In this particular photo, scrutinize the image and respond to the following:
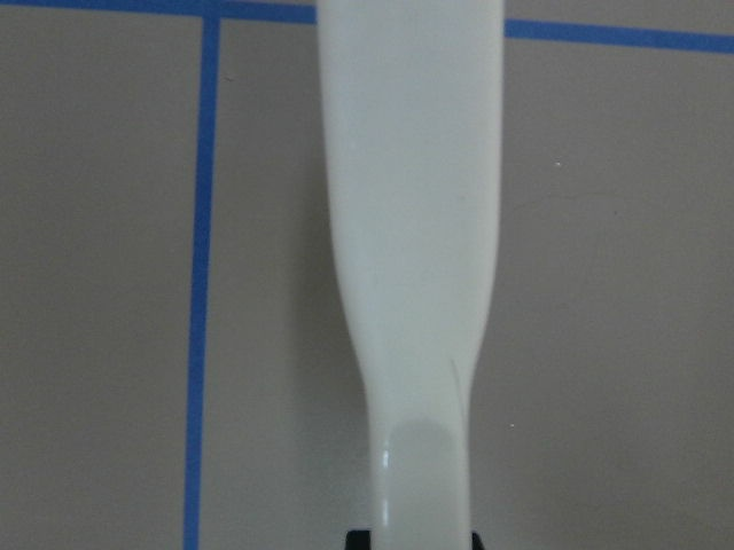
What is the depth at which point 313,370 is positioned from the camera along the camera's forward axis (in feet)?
1.08

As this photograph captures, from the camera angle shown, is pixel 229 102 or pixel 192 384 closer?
pixel 229 102

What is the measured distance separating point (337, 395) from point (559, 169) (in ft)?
0.63

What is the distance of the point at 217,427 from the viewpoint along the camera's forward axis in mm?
334

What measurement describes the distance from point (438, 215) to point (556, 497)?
0.27 metres

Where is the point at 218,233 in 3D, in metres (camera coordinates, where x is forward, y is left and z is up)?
(0.317, 0.090, 0.024)

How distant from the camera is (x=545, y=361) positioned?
32.9 cm

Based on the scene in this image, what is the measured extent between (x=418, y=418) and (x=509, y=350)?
0.633 feet

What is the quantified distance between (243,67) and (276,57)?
20mm

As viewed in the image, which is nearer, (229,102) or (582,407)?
(229,102)

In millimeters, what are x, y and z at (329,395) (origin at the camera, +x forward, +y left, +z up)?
(332, 24, -77)

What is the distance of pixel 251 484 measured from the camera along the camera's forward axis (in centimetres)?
34.0

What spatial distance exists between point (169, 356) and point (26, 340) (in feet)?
0.29

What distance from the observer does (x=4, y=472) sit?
338 mm

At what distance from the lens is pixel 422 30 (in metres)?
0.15

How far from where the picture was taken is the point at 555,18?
29.8 cm

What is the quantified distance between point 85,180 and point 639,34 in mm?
330

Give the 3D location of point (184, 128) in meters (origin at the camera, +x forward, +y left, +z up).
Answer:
(0.308, 0.107, 0.084)

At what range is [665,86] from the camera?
11.97 inches

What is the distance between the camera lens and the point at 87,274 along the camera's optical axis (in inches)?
12.58

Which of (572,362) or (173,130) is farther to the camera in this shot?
(572,362)
